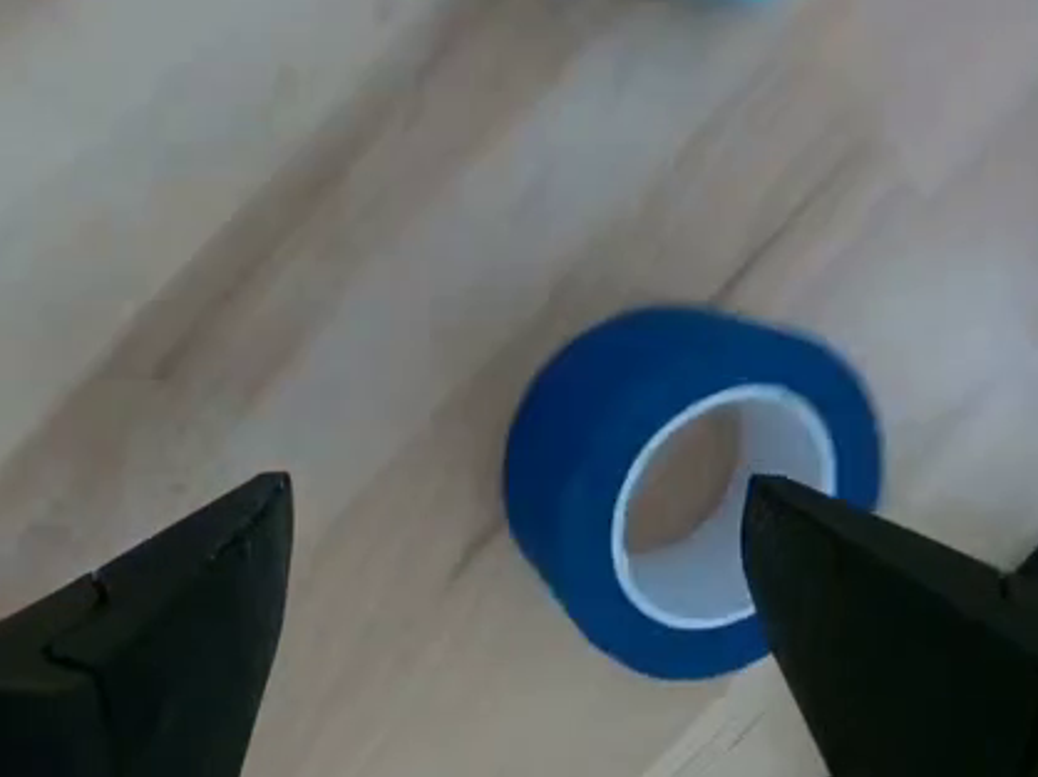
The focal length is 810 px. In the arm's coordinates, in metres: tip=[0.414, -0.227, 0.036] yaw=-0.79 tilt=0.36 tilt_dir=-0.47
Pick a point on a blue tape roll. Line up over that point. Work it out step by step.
Blue tape roll: at (689, 487)
Going straight down, the gripper lands at: (432, 427)
Gap right in the picture ≈ 0.052 m
Gap up in the picture ≈ -0.017 m
Picture right, in the arm's axes = (cos(yaw), sin(yaw)) = (cos(-0.79), sin(-0.79)) = (0.704, -0.710)
Picture up, in the arm's axes = (-sin(yaw), cos(yaw)) = (0.710, 0.704)
Move = gap right × picture right + gap up × picture up = 0.052 × (0.704, -0.710) + (-0.017) × (0.710, 0.704) = (0.025, -0.049) m
Target = tip + move = (0.414, -0.227) + (0.025, -0.049) = (0.439, -0.276) m
Distance to move = √(0.025² + (-0.049)²) = 0.055 m
Lined up already (within 0.02 m)? 0.055 ≥ 0.02, so no
